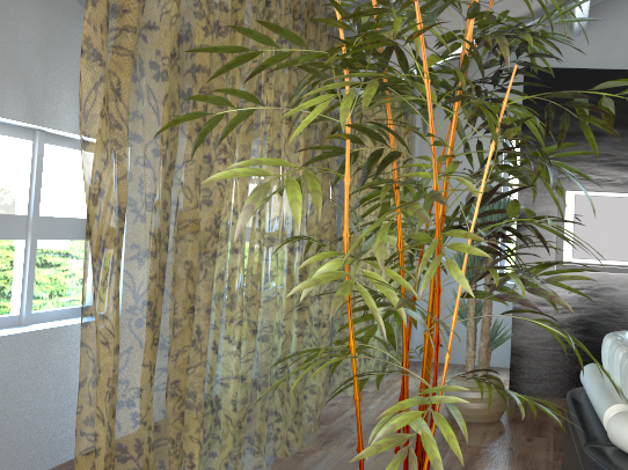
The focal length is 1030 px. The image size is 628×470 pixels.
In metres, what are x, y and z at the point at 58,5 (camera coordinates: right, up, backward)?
(-1.18, 1.07, -4.85)

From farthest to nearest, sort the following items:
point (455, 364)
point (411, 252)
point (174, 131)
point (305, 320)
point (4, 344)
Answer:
1. point (305, 320)
2. point (174, 131)
3. point (455, 364)
4. point (4, 344)
5. point (411, 252)

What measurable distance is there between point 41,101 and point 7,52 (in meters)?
0.35

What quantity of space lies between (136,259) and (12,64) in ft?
9.35

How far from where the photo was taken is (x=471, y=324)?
22.6 feet

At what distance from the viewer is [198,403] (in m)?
10.8

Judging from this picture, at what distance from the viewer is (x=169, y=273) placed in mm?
7589

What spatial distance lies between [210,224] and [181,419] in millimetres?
2100

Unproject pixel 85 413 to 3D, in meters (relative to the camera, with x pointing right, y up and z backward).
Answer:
(-2.07, -1.62, -9.71)

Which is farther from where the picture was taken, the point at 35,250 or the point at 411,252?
the point at 35,250

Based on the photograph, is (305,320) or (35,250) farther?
(305,320)

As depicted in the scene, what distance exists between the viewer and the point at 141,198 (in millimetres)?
7351

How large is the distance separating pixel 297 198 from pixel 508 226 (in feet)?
1.85

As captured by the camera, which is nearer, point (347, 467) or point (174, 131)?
point (347, 467)

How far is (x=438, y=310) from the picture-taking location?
252 cm

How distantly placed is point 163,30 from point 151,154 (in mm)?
954

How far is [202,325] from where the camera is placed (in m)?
10.7

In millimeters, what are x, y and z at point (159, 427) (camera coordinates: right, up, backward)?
(-1043, -1307, -7223)

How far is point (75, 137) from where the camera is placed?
530 centimetres

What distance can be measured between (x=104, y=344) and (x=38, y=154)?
7.72m

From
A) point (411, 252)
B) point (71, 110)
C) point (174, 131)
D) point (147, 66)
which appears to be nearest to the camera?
point (411, 252)

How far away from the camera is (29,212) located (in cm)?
501

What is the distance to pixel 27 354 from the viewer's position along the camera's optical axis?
481cm
